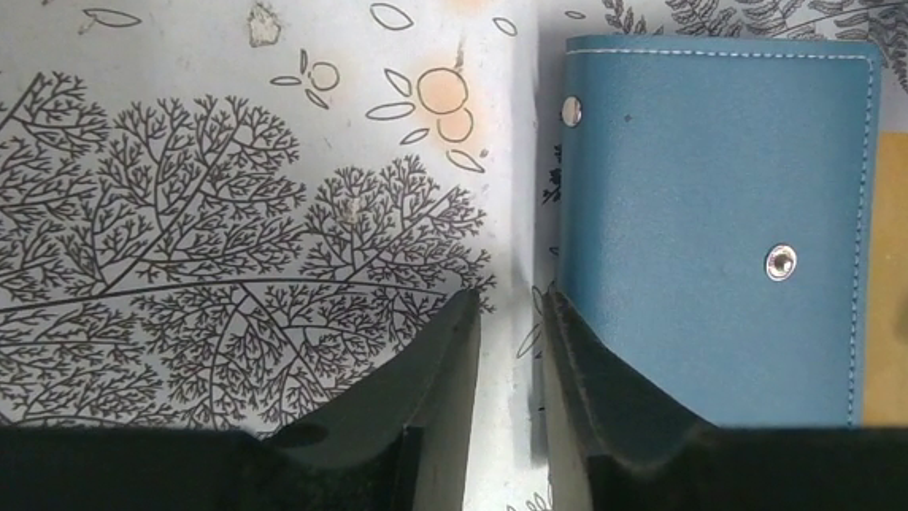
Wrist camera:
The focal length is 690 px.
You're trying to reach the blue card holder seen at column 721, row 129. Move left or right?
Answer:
right
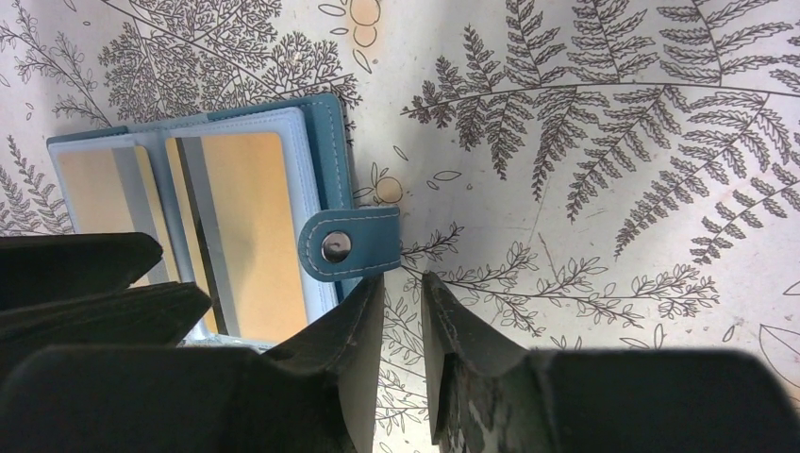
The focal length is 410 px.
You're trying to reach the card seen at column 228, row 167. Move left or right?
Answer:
left
